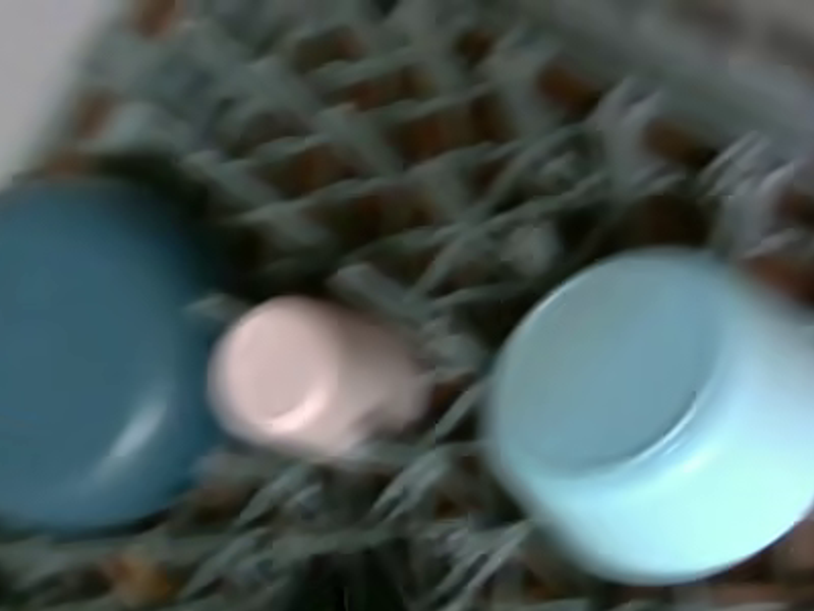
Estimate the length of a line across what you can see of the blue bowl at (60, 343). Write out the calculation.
Real size ≈ 17.6 cm
Edges: (59, 182), (63, 530)
Size in pixels = √((63 - 59)² + (530 - 182)²) = 348 px
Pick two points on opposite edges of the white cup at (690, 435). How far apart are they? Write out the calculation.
Real size ≈ 10.5 cm
Edges: (553, 292), (783, 532)
Size in pixels = √((783 - 553)² + (532 - 292)²) = 332 px
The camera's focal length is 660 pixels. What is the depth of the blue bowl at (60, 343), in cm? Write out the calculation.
Distance from the camera = focal length · real size / size in pixels = 660 · 17.6 / 348 = 33.4 cm
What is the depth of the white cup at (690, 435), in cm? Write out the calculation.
Distance from the camera = focal length · real size / size in pixels = 660 · 10.5 / 332 = 20.9 cm
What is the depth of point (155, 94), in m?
0.409
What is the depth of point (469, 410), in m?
0.328
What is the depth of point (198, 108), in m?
0.426
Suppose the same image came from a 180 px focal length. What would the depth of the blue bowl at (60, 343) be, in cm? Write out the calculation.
Distance from the camera = focal length · real size / size in pixels = 180 · 17.6 / 348 = 9.1 cm
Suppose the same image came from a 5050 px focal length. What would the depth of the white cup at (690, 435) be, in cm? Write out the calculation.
Distance from the camera = focal length · real size / size in pixels = 5050 · 10.5 / 332 = 159.7 cm
